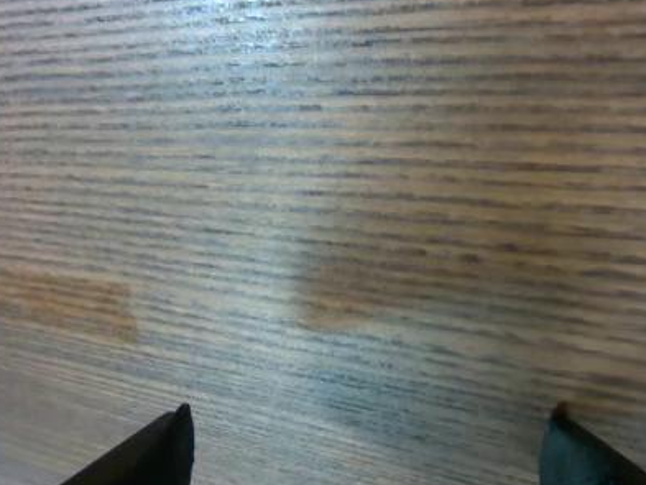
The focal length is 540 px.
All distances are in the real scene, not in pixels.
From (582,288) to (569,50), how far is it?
3.6 centimetres

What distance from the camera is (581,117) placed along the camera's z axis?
70mm

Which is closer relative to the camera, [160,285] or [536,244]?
[536,244]

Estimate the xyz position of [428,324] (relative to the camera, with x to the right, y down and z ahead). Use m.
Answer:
(0.019, 0.015, 0.095)

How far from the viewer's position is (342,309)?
0.335 feet

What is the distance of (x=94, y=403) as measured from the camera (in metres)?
0.15

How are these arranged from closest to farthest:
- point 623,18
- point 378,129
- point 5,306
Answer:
point 623,18 → point 378,129 → point 5,306

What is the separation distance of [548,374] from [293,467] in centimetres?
6.9

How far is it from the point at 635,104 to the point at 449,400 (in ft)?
0.20

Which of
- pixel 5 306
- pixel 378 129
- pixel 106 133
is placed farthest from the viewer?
pixel 5 306

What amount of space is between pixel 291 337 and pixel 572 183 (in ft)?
0.21

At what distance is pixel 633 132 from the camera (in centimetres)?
6.8

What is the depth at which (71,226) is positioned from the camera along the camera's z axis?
12.6 cm

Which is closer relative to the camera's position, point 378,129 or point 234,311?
point 378,129

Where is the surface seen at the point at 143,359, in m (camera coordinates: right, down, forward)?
(-0.044, 0.029, 0.136)

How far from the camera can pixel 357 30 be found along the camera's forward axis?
0.258 feet

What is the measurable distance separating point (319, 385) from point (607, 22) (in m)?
0.08

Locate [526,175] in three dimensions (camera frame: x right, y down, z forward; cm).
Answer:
(3.0, -1.0, 7.6)

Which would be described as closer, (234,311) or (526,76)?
(526,76)

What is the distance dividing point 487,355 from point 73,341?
0.355 ft

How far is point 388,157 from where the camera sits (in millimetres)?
85

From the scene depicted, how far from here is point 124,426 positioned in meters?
0.15

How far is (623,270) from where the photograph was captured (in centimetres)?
7.6
